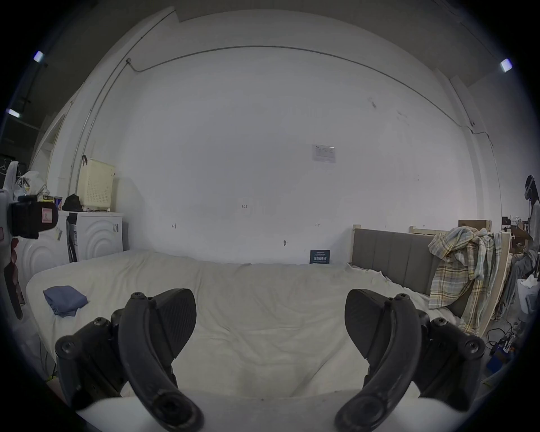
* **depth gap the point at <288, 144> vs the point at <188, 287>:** 0.64 m
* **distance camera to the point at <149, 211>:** 1.24 m
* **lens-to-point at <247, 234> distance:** 1.26 m
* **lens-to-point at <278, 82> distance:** 1.31 m
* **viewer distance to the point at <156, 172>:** 1.25 m
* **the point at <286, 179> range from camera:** 1.28 m
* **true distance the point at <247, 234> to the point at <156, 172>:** 1.08 m
